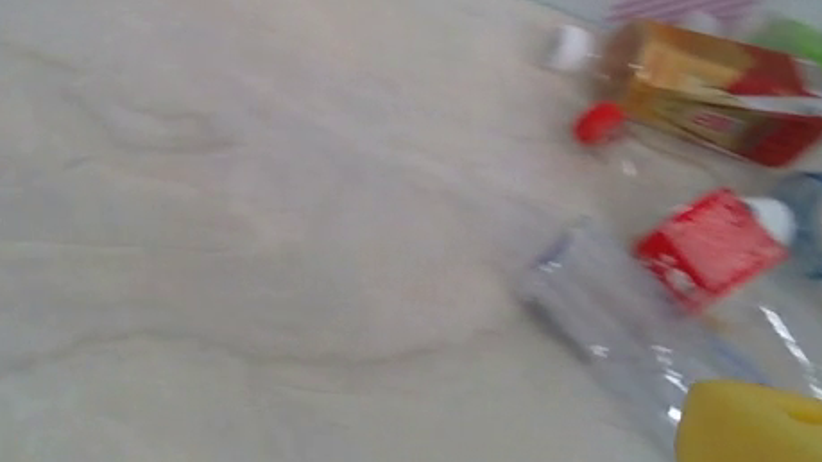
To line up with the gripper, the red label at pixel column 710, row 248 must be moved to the left in this image.
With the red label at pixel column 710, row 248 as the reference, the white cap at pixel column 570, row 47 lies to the left in the picture.
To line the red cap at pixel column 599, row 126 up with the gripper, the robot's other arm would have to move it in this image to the left.
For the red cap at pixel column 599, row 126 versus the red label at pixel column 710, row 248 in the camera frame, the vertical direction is up.
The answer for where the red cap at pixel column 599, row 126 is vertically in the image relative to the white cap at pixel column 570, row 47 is down.
